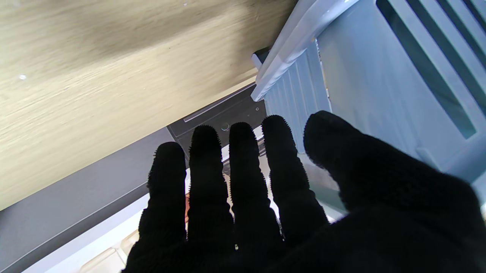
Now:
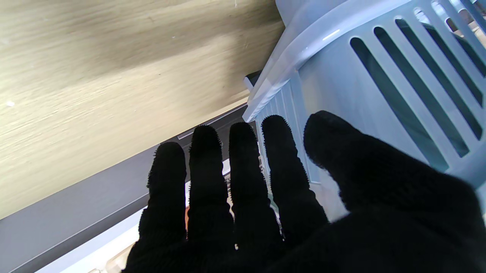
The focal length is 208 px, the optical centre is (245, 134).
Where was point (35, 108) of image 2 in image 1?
[47, 83]
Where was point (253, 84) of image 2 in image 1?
[261, 61]
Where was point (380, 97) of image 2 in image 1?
[407, 61]
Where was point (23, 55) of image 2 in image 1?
[33, 21]
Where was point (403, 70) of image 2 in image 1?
[431, 33]
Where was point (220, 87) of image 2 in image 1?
[228, 64]
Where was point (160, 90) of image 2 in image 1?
[169, 66]
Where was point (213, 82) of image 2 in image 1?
[222, 59]
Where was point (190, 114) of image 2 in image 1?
[198, 94]
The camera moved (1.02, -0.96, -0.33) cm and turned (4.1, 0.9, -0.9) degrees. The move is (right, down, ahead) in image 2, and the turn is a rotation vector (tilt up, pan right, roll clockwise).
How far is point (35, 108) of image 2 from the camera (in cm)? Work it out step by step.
Match in image 1: (47, 83)
Lens distortion: small
Without the rotation = (47, 83) rotated by (-4.1, -0.9, 0.9) degrees = (45, 95)
Shift in y = 95 - 108 = -13 px
Pixels from centre = 95 - 134 = -39 px
Depth = (focal length * move down - pixels from centre * move ahead) / shift = (208 * (-0.96) - (-39) * (-0.33)) / (-13) = (-199.68 - 12.87) / (-13) = -212.55 / (-13) = 16.4 cm
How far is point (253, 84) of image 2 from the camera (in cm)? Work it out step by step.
Match in image 1: (261, 61)
Lens distortion: small
Without the rotation = (261, 61) rotated by (-4.1, -0.9, 0.9) degrees = (258, 78)
Shift in y = 78 - 84 = -6 px, too small to triangulate
Depth: about 34.0 cm
